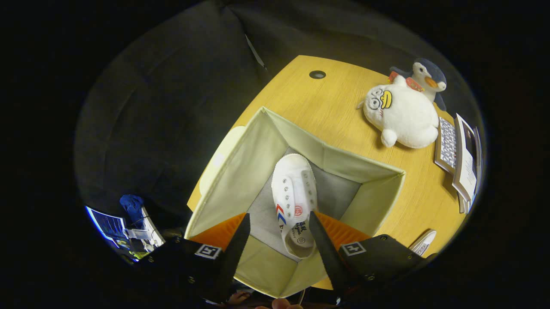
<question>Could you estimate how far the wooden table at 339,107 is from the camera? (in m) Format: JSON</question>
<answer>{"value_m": 0.324}</answer>
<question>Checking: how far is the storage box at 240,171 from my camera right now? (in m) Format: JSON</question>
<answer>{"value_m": 0.204}</answer>
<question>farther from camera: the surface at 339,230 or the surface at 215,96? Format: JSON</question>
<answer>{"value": "surface at 215,96"}</answer>
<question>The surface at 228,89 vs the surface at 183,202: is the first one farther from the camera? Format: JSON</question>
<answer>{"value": false}</answer>
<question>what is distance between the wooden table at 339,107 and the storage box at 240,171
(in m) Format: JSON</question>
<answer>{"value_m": 0.306}</answer>
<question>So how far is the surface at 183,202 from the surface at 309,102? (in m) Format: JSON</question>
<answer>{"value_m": 1.047}</answer>
